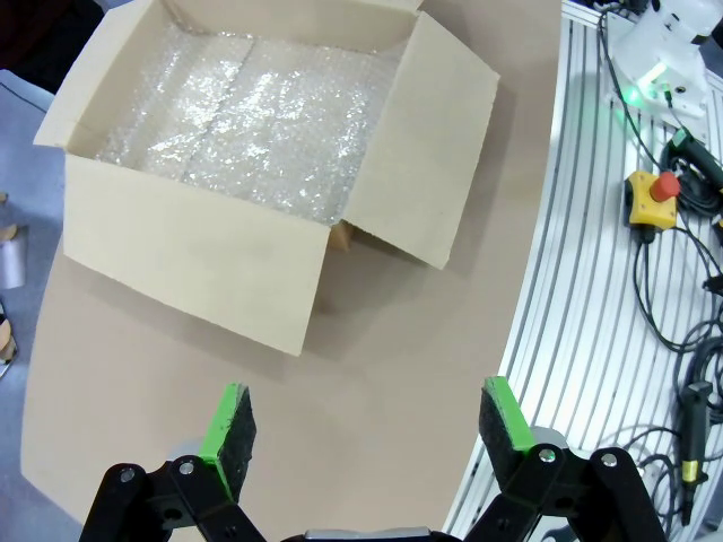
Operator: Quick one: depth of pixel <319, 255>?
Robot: Close to 296 mm.
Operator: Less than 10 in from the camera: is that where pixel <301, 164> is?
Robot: Nope.
